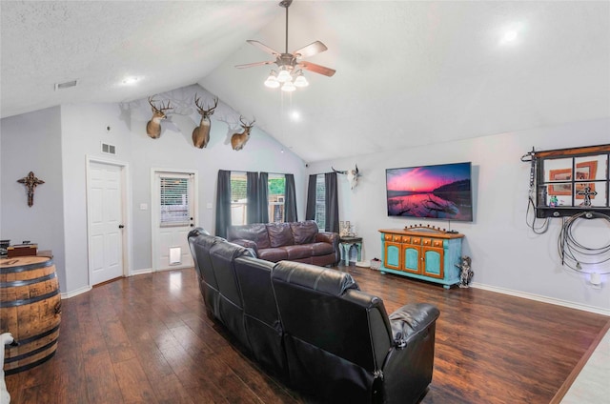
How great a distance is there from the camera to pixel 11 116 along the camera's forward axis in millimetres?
3881

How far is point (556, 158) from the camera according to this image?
3787mm

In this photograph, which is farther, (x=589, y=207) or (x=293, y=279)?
(x=589, y=207)

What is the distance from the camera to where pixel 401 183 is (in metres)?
5.50

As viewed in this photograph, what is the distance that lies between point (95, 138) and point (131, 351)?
3.52 metres

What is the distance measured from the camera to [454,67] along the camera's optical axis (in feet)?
11.7

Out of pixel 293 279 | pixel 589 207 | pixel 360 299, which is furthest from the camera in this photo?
pixel 589 207

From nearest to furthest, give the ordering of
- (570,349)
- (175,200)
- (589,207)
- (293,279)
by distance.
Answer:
1. (293,279)
2. (570,349)
3. (589,207)
4. (175,200)

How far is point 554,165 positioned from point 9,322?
5.86 m

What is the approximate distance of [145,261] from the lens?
5.57 meters

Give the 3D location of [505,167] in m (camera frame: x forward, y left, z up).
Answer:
(4.27, -2.91, 0.50)

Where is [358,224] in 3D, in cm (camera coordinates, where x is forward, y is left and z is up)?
(646, -118, -49)

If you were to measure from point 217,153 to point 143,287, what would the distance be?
307cm

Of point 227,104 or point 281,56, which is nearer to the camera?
point 281,56

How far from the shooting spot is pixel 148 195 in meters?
5.59

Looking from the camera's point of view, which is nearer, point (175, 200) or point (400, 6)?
point (400, 6)

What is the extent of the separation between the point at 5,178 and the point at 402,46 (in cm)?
533

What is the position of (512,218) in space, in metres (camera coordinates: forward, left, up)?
(4.21, -2.97, -0.24)

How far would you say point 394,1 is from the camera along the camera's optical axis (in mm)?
3041

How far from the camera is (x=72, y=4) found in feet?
6.48

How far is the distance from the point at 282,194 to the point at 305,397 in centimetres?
574

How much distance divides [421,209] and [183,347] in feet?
13.9

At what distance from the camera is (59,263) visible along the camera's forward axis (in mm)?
4074
